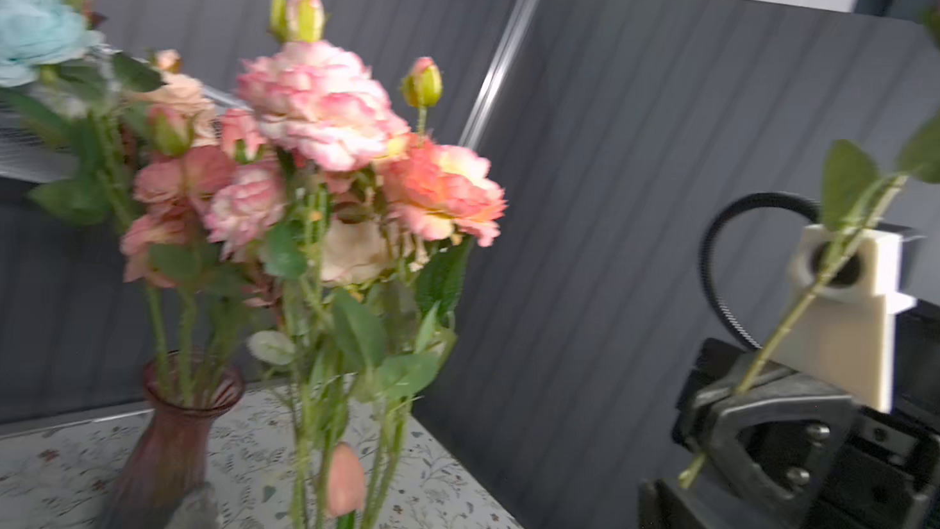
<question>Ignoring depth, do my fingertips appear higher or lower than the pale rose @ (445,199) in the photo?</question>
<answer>lower</answer>
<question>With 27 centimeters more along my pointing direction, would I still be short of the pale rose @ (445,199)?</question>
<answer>no</answer>
